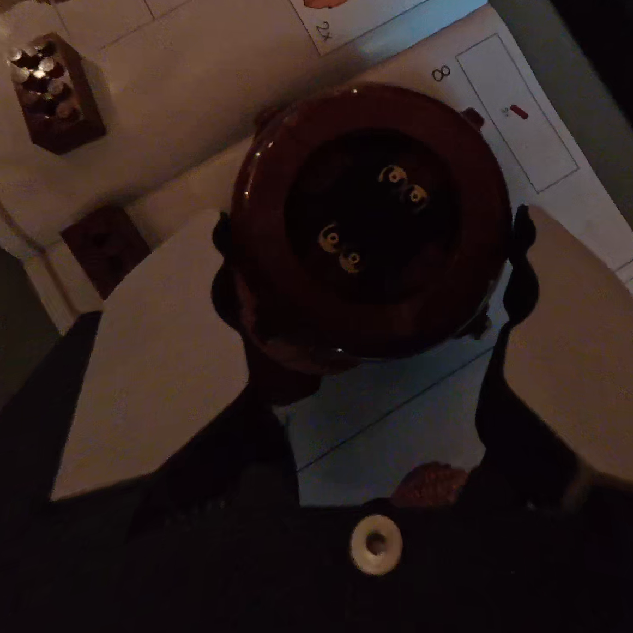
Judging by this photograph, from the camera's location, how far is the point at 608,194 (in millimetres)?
131

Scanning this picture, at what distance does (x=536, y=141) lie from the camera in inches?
5.18

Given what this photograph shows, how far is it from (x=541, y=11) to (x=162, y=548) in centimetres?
17.6

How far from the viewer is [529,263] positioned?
0.300ft

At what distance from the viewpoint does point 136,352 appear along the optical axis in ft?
0.280

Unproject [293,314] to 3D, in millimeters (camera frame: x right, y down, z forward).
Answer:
(-5, -2, 118)

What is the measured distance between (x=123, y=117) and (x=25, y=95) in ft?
0.080

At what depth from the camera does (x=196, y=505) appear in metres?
0.076

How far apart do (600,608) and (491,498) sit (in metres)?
0.015

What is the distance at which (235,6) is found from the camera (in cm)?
13.2

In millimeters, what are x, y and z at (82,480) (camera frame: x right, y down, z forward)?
(-30, 20, 69)

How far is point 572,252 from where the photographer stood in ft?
0.307

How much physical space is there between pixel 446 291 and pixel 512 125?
0.068 m

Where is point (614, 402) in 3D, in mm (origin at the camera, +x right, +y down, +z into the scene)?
(47, 13, 66)

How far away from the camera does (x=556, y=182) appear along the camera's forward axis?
0.132 meters

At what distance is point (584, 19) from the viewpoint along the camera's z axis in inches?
4.61
